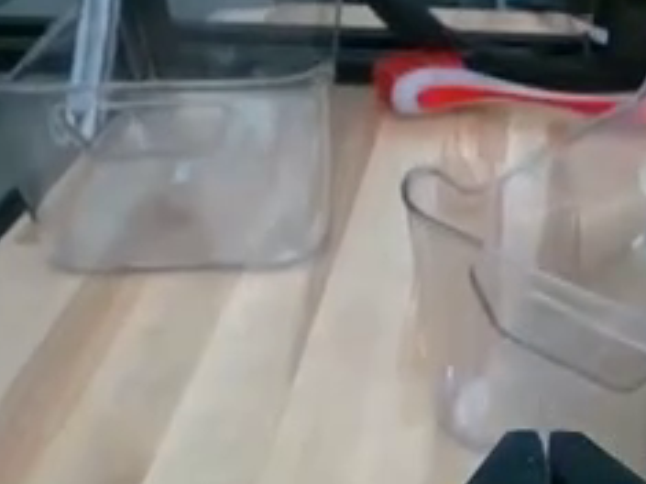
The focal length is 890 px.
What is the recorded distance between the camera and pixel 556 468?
0.290 feet

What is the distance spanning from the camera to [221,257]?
47.6 centimetres

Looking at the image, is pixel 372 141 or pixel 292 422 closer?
pixel 292 422

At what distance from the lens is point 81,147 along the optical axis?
447 millimetres

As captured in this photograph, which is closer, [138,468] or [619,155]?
[138,468]

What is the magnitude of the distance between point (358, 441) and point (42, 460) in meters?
0.125

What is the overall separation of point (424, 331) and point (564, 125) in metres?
0.259

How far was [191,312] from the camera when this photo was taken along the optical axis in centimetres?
45.1

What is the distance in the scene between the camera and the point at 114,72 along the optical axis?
63.8cm

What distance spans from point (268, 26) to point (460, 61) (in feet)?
0.447

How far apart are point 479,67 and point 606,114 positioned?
0.106 m

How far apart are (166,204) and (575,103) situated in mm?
293

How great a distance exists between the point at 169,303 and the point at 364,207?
0.130 m

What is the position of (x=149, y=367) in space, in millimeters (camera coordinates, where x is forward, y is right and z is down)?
(416, -75, 57)

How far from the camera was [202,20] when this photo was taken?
662 millimetres

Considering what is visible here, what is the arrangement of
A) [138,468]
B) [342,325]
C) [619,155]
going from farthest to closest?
[619,155]
[342,325]
[138,468]

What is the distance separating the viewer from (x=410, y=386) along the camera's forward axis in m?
0.388

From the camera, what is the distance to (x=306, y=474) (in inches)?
13.84

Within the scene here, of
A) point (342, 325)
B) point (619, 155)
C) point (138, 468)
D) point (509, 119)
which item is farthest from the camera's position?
point (509, 119)

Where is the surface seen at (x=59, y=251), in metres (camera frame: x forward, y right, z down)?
(0.483, -0.130, 0.006)

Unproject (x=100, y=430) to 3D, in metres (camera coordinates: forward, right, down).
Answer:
(0.383, -0.090, 0.078)

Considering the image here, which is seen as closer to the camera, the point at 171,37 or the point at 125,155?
the point at 125,155

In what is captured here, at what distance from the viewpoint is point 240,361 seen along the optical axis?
0.414m
